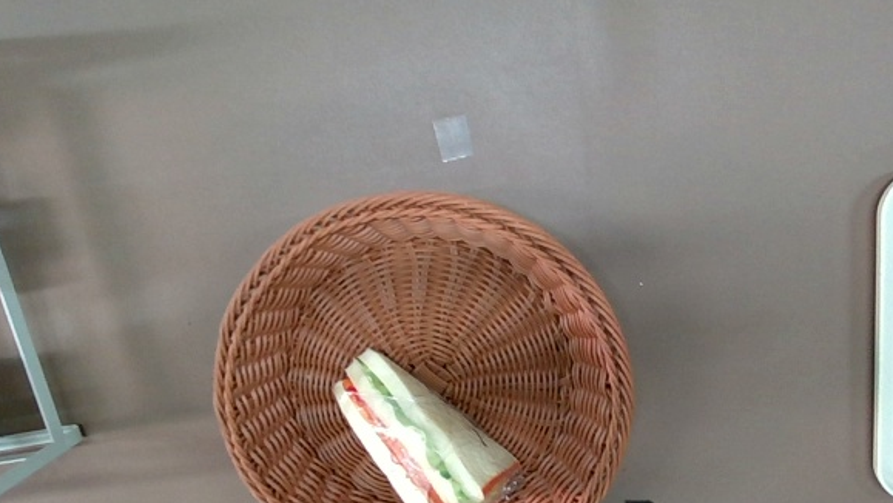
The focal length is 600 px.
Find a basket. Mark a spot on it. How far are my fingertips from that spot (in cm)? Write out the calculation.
Where the fingertips would meet: at (442, 484), depth: about 16.3 cm
Basket: at (298, 361), depth: about 46.8 cm
Forward = object depth - fingertip depth = 46.8 - 16.3 = 30.5 cm
Right of the fingertips: about -13.6 cm
Down from the fingertips: about 0.2 cm
Total distance = sqrt(forward^2 + right^2 + down^2) = sqrt(30.5^2 + (-13.6)^2 + 0.2^2) = 33.4 cm
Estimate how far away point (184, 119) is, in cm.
44.1
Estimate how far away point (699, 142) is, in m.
0.432
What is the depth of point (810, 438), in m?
0.477
